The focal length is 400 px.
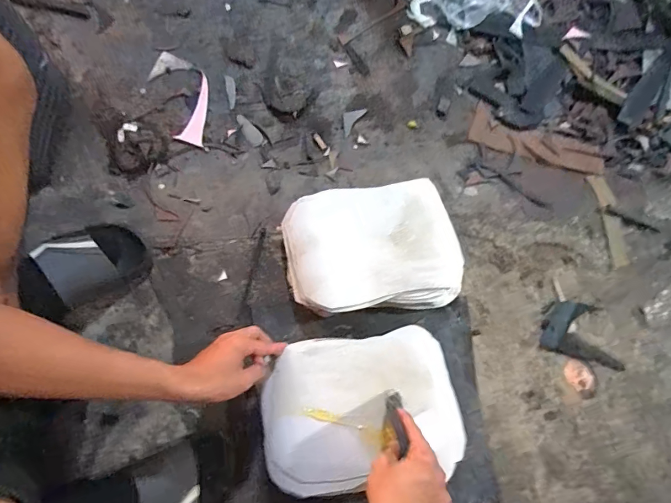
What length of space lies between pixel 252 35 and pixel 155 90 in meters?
0.228

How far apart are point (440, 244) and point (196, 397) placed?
1.312 feet

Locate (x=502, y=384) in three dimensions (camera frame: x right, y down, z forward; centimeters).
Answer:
(26.5, 21.1, 62.6)

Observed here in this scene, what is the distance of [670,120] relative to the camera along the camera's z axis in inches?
30.86

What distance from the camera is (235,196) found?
702 millimetres

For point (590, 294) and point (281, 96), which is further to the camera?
point (281, 96)

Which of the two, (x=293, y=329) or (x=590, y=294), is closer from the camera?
(x=293, y=329)

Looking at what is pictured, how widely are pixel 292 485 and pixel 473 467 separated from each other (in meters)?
0.266

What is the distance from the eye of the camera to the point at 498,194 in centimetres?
71.3

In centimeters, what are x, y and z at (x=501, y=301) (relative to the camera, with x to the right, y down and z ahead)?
(27.9, 8.5, 66.3)

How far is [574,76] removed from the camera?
0.816 meters

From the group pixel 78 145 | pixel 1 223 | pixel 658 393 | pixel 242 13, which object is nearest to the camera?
pixel 1 223

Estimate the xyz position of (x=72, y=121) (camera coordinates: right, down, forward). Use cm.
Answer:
(-49.4, -24.3, 74.2)

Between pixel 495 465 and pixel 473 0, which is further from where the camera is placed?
pixel 473 0

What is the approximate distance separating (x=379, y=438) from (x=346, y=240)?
0.278 meters

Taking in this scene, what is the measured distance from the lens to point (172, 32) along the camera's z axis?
2.641ft

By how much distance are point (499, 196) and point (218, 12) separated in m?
0.675

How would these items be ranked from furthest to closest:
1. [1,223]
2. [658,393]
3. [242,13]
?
[242,13] > [658,393] > [1,223]

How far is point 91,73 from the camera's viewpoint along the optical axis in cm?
77.8

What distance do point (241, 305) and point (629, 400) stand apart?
2.067 ft

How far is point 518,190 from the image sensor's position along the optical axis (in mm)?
721

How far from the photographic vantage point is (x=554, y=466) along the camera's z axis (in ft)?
1.957

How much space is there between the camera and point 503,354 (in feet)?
2.110
